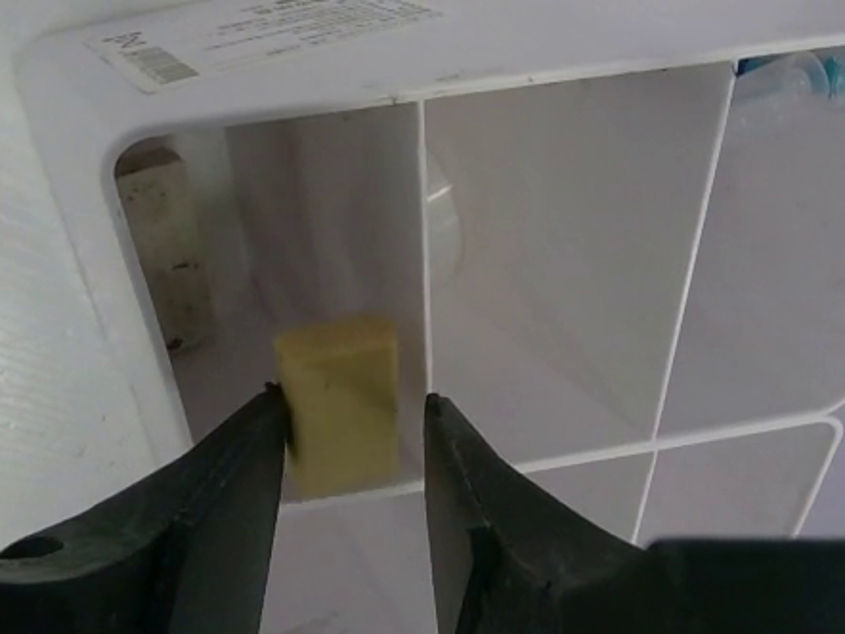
how far ahead of the gripper tips is the pale eraser at column 169, row 254 along its axis
[A] 0.8 cm [B] 2.9 cm [C] 5.5 cm [D] 1.5 cm
Answer: C
Tell the distance of the fingers tips to the yellow eraser at column 341, row 375. Give it in cm.
Answer: 1.0 cm
Along the approach axis, how far is the white four-compartment container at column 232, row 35 ahead of the jaws?
[A] 2.8 cm [B] 6.0 cm
Answer: B
